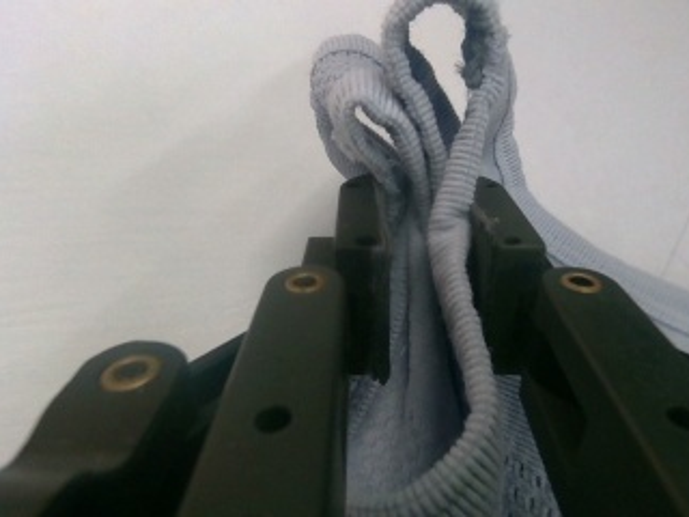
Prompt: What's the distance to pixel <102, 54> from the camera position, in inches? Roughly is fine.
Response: approximately 7 inches

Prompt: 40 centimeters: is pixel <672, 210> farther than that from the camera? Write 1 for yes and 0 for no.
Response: 0

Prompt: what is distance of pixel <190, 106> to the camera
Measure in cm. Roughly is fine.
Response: approximately 16 centimeters

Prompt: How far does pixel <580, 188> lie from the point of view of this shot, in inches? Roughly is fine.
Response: approximately 7 inches

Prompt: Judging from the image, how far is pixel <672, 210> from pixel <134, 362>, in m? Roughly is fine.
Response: approximately 0.21 meters

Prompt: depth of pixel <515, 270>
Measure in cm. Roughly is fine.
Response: approximately 8 centimeters

